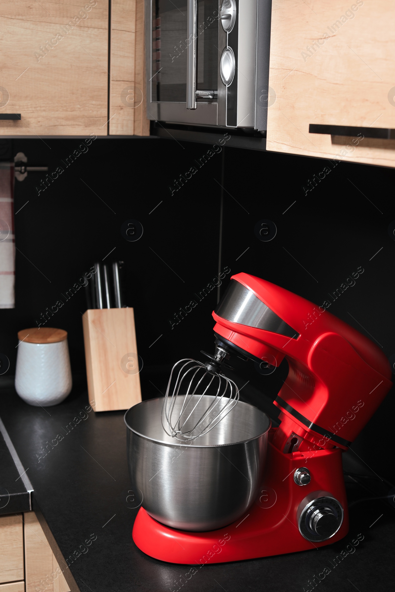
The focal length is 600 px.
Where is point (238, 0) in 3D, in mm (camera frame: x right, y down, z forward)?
(56, -403, 813)

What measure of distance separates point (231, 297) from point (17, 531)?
638mm

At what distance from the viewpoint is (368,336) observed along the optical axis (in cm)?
119

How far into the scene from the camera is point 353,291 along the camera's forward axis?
4.02 feet

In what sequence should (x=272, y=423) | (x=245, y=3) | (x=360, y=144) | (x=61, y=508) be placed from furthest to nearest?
1. (x=272, y=423)
2. (x=61, y=508)
3. (x=245, y=3)
4. (x=360, y=144)

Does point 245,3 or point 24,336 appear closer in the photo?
point 245,3

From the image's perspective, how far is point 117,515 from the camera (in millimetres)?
1080

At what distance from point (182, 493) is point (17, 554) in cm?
47

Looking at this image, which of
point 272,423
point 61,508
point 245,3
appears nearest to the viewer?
point 245,3

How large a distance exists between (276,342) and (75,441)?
70 centimetres

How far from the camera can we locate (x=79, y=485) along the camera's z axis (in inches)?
46.7

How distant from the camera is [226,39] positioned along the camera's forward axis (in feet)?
2.79

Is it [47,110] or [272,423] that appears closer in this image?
[47,110]

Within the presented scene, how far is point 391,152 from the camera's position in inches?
23.3

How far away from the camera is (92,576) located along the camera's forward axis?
907 millimetres

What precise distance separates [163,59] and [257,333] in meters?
0.60

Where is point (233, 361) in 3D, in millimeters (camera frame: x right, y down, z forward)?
(106, 194, 1760)

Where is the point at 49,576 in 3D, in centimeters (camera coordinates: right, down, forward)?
(-29, 56, 118)

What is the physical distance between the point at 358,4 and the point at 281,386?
42.3 inches

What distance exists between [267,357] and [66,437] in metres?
0.69

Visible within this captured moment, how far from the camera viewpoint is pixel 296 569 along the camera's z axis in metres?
0.94

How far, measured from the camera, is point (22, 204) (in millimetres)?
1599

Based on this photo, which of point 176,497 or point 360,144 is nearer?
point 360,144
